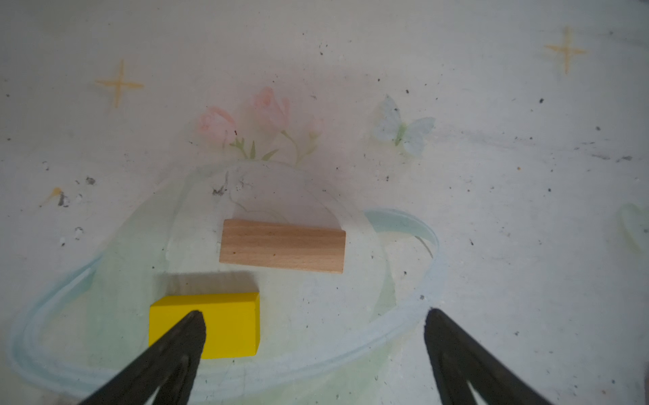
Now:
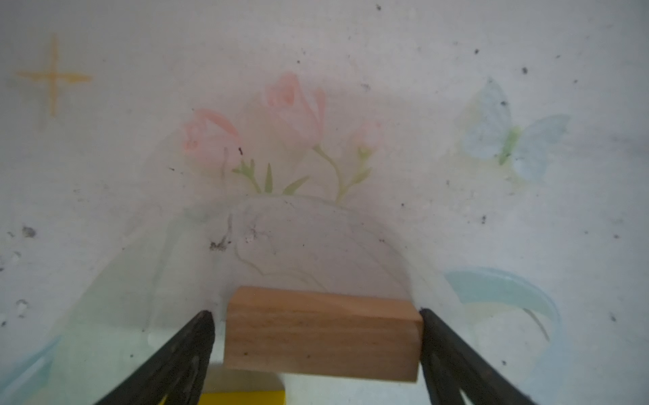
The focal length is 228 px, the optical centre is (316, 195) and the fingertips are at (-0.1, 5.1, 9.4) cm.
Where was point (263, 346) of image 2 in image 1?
[245, 248]
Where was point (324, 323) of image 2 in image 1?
[285, 233]
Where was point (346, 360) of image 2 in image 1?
[298, 257]
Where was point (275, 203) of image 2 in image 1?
[256, 165]
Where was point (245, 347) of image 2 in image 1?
[234, 248]
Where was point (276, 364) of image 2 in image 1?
[253, 259]
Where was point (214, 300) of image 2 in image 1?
[213, 228]
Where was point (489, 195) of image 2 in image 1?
[390, 163]
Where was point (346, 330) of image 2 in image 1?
[298, 238]
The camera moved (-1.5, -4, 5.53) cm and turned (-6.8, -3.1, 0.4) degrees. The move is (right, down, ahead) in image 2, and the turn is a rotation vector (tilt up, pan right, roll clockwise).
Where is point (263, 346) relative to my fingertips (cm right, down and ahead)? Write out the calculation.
Match in image 1: (245, 248)
Lens distortion: small
With the camera's turn undone = (245, 248) rotated by (6.8, 3.1, -0.4) degrees = (260, 220)
Shift in y = 220 - 346 = -126 px
Pixels from centre = 220 - 195 = 25 px
Depth = (focal length * move down - pixels from centre * move ahead) / shift = (228 * (-4) - 25 * 5.53) / (-126) = (-912 - 138.25) / (-126) = -1050.25 / (-126) = 8.3 cm
Right of the camera: about -1.9 cm
Down from the camera: about 5.2 cm
Offset = (right, down, depth) - fingertips = (-1.9, 5.2, 8.3) - (-0.1, 5.1, 9.4) = (-1.8, 0.1, -1.1) cm
Is that point where the fingertips would close? yes
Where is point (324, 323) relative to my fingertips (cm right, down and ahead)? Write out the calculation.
Match in image 1: (285, 233)
Lens distortion: small
With the camera's turn undone = (285, 233) rotated by (6.8, 3.1, -0.4) degrees = (298, 206)
Shift in y = 206 - 323 = -117 px
Pixels from centre = 206 - 195 = 11 px
Depth = (focal length * move down - pixels from centre * move ahead) / shift = (228 * (-4) - 11 * 5.53) / (-117) = (-912 - 60.83) / (-117) = -972.83 / (-117) = 8.3 cm
Right of the camera: about 0.3 cm
Down from the camera: about 4.4 cm
Offset = (right, down, depth) - fingertips = (0.3, 4.4, 8.3) - (-0.1, 5.1, 9.4) = (0.4, -0.7, -1.1) cm
Is that point where the fingertips would close? maybe
